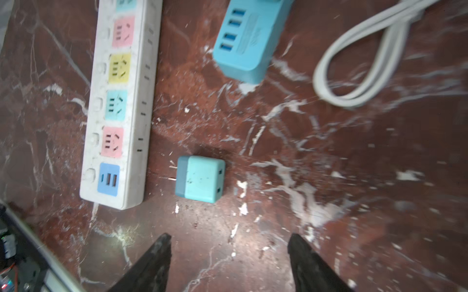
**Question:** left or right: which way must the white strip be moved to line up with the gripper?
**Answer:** right

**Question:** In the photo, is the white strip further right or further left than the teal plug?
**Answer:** left

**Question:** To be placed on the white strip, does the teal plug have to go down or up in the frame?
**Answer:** up

